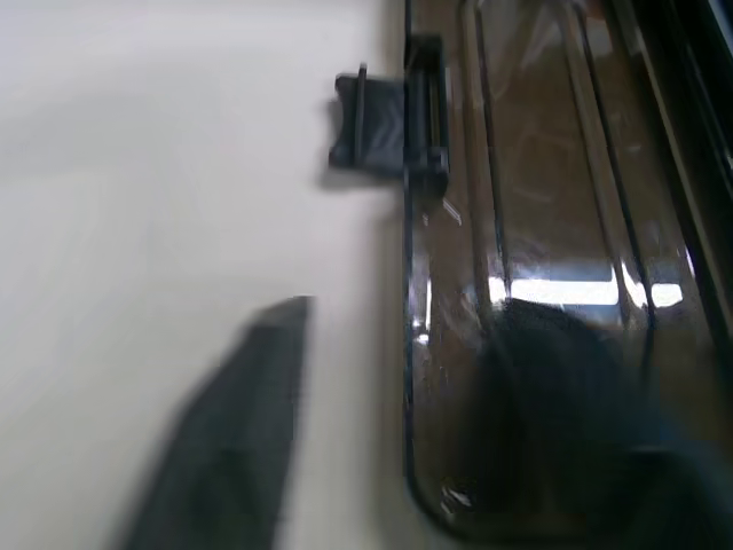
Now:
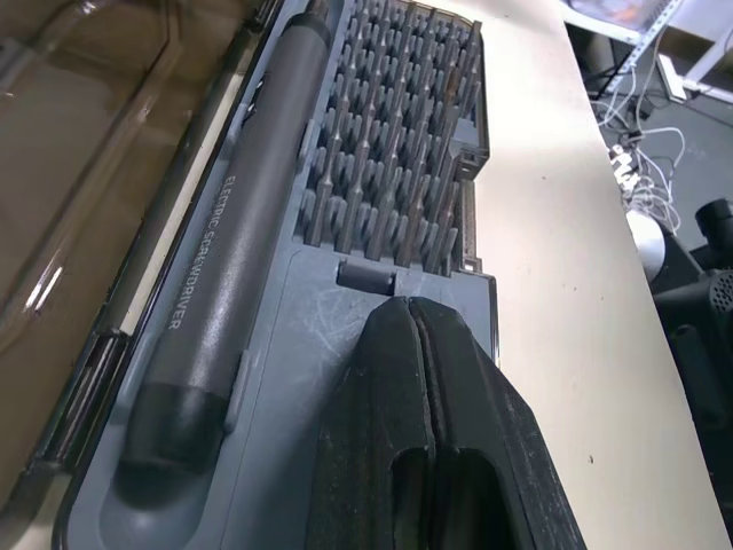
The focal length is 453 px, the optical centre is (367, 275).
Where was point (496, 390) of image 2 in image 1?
on the gripper
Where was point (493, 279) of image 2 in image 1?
out of view
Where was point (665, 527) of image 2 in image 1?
out of view
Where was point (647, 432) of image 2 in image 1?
out of view
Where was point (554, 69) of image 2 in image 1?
out of view
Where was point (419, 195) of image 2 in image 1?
out of view
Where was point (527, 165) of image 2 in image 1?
out of view
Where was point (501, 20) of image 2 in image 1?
out of view
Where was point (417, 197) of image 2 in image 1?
out of view
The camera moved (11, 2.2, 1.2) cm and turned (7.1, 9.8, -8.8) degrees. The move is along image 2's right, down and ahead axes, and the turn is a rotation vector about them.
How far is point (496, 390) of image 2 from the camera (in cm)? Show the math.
Match in image 1: it moves with the camera, so can't triangulate
Estimated depth ~ 6.7 cm
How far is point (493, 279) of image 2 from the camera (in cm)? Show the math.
Match in image 1: out of view, so can't triangulate
Estimated depth ~ 11.9 cm
